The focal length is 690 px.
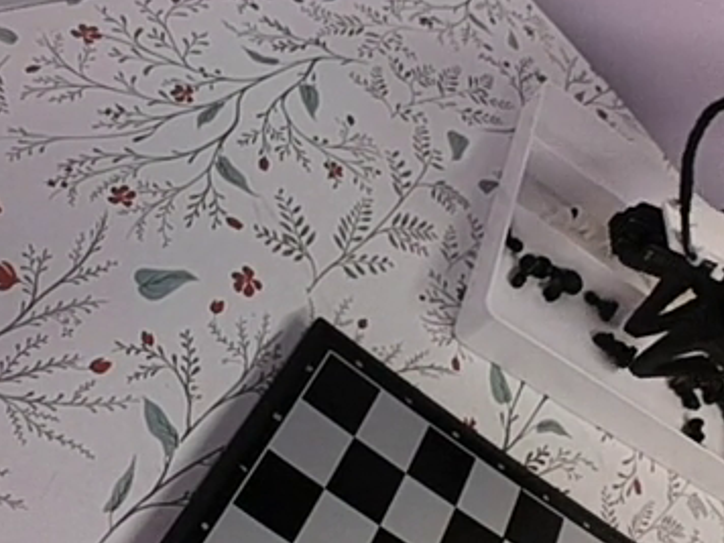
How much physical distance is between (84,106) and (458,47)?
335 millimetres

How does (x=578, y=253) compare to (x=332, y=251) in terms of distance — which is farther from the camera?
(x=578, y=253)

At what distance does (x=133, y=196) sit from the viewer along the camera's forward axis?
355 mm

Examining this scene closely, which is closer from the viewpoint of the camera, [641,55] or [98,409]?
[98,409]

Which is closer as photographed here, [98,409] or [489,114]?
[98,409]

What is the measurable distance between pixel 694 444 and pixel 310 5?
16.70 inches

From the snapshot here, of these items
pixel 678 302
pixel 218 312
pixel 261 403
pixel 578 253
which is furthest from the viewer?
pixel 578 253

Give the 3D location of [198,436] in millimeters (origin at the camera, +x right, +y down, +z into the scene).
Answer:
(-75, 76, 308)

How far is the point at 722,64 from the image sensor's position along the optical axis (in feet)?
2.07

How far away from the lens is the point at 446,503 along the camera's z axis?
12.96 inches

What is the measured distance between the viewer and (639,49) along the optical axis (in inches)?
27.32

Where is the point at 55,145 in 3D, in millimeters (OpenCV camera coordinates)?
(-167, -67, 348)

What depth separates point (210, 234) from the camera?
367 millimetres

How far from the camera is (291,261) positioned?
0.38 meters

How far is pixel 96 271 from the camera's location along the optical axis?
1.065ft

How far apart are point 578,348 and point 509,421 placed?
0.09 m

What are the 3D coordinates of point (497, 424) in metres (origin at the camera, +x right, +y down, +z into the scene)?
(0.078, 0.088, 0.389)

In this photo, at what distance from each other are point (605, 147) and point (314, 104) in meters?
0.26

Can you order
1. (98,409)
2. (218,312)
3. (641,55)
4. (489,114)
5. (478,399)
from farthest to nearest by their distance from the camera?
(641,55), (489,114), (478,399), (218,312), (98,409)

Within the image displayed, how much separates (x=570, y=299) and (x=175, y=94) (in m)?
0.29

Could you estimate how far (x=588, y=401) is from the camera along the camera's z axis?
0.41m

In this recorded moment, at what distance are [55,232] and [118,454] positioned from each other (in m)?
0.12

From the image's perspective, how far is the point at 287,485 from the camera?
11.74 inches
